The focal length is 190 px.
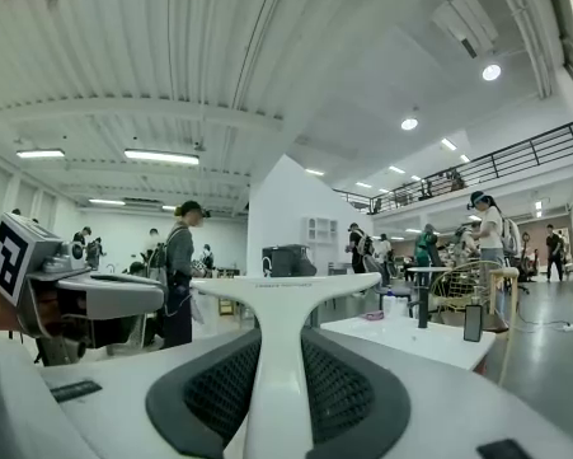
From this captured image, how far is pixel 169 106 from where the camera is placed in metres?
1.771

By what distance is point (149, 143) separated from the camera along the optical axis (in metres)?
2.529

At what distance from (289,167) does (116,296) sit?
4584mm

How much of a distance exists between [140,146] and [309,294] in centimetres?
373.7

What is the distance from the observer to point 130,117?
1919mm

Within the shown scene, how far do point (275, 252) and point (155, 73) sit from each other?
303.9cm

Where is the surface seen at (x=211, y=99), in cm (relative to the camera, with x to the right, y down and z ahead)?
(-86.5, -150.9, 188.6)

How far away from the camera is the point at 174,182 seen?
13.687 feet

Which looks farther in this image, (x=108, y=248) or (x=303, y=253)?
(x=108, y=248)

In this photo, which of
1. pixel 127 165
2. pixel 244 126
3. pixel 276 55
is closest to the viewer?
pixel 276 55

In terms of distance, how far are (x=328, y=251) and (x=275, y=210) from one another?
1687 millimetres

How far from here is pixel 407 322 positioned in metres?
0.763

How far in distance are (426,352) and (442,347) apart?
0.071m

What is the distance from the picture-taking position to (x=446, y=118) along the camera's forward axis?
451.5 cm

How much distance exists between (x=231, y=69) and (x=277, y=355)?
2229mm

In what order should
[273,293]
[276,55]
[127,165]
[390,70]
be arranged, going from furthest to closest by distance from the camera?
1. [390,70]
2. [127,165]
3. [276,55]
4. [273,293]

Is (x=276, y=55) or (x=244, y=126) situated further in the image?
(x=244, y=126)

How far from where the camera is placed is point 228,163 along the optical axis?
3.453 m

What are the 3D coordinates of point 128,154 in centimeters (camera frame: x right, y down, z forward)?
(-232.3, -111.6, 223.7)

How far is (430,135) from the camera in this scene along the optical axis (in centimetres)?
524.3

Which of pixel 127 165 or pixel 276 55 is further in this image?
pixel 127 165

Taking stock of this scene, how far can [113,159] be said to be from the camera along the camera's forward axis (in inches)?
111.06

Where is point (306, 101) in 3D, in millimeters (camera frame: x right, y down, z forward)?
(208, -1297, 1716)
